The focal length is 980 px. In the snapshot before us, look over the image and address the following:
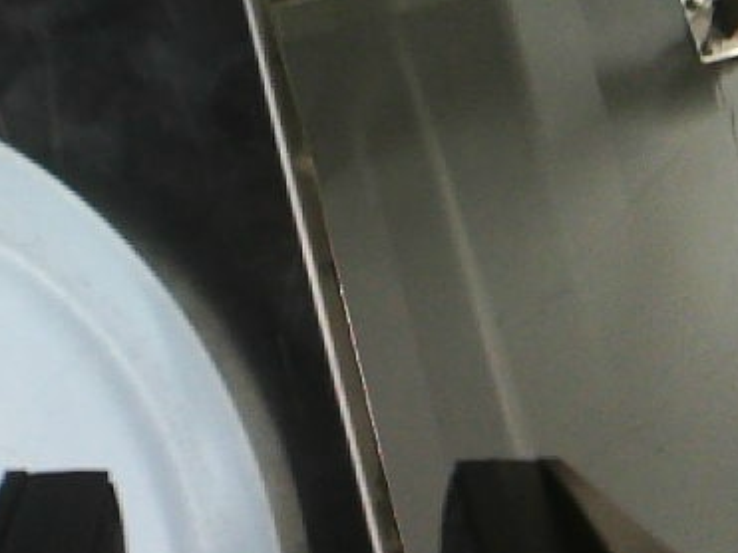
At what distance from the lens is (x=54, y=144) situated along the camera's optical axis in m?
0.17

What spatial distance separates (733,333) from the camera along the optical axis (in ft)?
3.22

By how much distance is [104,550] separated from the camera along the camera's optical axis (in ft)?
0.32

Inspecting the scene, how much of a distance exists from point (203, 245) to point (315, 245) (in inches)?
0.74

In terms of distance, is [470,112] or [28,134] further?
[470,112]

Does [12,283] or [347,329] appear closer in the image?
[12,283]

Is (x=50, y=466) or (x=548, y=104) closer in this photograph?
(x=50, y=466)

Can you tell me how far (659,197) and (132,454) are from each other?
90.6 cm

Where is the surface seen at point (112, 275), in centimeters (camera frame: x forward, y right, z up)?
(15.0, -3.9, 0.0)

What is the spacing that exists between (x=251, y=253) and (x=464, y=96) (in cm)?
87.9

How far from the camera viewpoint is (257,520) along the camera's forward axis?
5.66 inches

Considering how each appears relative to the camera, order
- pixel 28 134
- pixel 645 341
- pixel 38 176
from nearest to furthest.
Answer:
1. pixel 38 176
2. pixel 28 134
3. pixel 645 341

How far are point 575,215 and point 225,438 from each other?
884 mm

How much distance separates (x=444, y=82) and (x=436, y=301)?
0.735 ft

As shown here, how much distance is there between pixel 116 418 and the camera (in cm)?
15.3

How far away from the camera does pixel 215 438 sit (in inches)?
5.78

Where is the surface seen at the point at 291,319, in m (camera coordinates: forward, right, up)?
(0.161, -0.013, -0.007)

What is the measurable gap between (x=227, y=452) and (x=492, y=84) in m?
0.91

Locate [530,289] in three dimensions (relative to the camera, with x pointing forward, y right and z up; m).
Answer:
(0.990, 0.156, -0.012)

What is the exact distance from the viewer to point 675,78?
1.00 metres

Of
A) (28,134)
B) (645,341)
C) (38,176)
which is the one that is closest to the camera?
(38,176)

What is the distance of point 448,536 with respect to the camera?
11.1 centimetres

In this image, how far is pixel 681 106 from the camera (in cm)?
100.0
